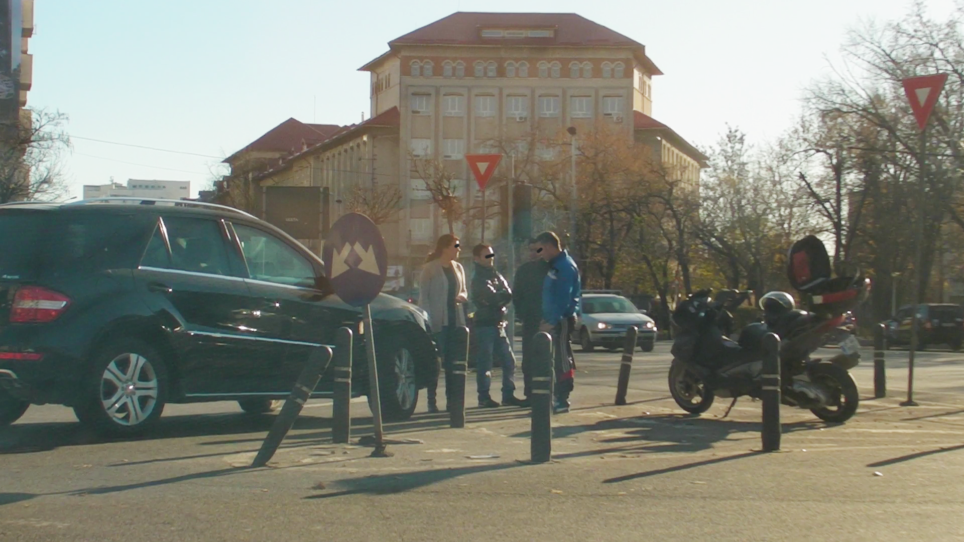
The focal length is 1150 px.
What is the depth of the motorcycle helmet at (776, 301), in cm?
1178.1
